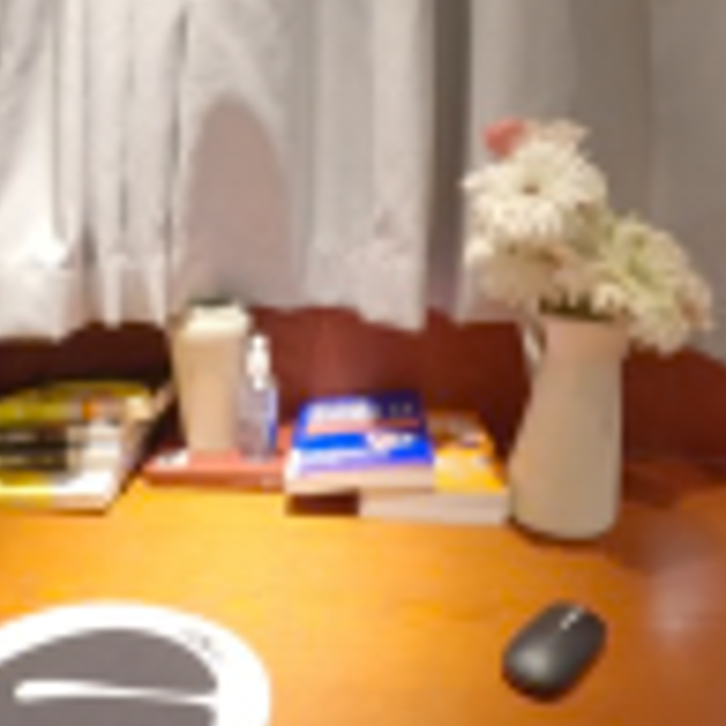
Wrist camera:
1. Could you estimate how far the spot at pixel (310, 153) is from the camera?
That's 72.0 cm.
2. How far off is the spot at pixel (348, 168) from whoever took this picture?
Approximately 73.1 cm.
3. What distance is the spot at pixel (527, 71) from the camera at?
About 61.5 cm.
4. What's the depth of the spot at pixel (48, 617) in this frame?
About 45.5 cm.
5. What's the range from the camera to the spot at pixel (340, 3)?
The spot at pixel (340, 3) sits about 68.3 cm away.
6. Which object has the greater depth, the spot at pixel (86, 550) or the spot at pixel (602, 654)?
The spot at pixel (86, 550) is the more distant one.
